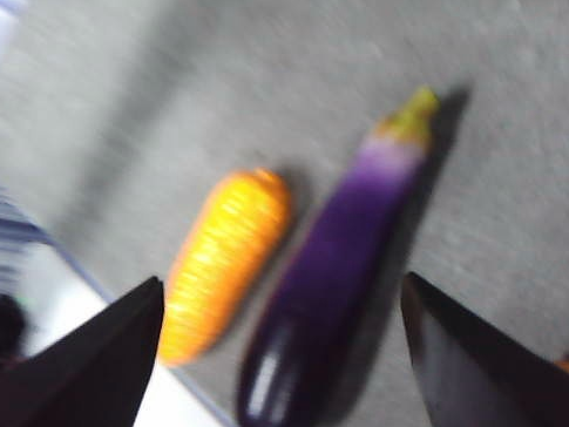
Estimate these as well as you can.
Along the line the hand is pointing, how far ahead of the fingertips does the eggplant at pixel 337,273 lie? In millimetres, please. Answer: That'd be 116 millimetres.
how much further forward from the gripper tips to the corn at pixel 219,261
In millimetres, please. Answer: Something like 170 millimetres.
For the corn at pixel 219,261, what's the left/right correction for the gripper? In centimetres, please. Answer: 3.7 centimetres left or so.
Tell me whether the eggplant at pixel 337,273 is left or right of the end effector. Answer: For the eggplant at pixel 337,273, it's right.
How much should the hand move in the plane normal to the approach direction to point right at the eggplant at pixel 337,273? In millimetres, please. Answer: Move 26 millimetres right and 70 millimetres down.
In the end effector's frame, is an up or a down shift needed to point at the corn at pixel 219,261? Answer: Go down.
